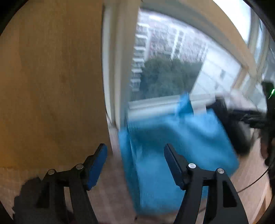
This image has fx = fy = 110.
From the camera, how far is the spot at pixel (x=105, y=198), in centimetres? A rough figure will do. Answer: Looks like 18 cm.
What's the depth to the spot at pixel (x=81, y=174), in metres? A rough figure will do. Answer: Its depth is about 0.06 m.
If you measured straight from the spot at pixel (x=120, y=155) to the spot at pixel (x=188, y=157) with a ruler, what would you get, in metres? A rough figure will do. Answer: I'd say 0.18 m.
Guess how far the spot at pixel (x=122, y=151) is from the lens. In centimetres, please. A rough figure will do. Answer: 27 cm.
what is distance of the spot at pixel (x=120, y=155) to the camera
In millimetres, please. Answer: The spot at pixel (x=120, y=155) sits about 260 mm away.
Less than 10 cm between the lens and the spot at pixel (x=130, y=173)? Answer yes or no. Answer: No.
